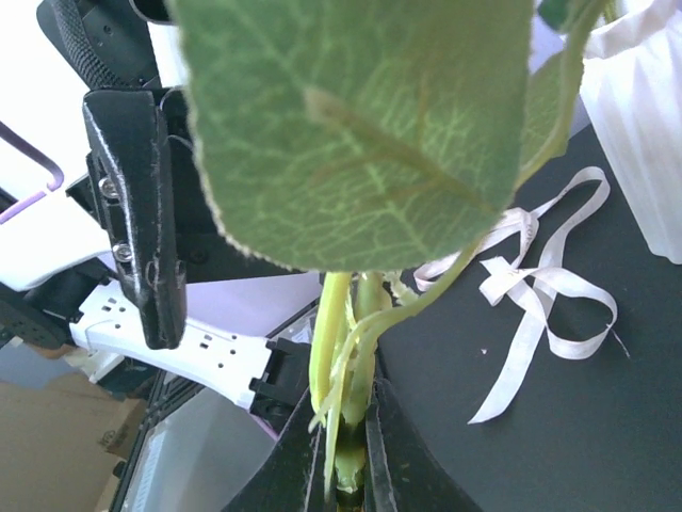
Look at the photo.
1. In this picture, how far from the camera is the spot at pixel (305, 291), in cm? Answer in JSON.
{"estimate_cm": 78}
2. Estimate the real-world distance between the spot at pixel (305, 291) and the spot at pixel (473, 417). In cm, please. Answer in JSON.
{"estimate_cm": 43}
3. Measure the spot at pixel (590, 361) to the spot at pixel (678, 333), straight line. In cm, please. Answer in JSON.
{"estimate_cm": 7}
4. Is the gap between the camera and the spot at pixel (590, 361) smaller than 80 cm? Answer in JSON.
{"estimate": true}
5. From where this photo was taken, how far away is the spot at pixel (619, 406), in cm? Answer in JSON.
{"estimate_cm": 34}
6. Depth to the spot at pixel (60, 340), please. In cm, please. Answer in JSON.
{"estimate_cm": 40}
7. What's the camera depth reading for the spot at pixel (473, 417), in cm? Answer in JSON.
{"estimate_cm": 41}
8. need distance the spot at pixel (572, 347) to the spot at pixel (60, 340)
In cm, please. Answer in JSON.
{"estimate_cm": 49}
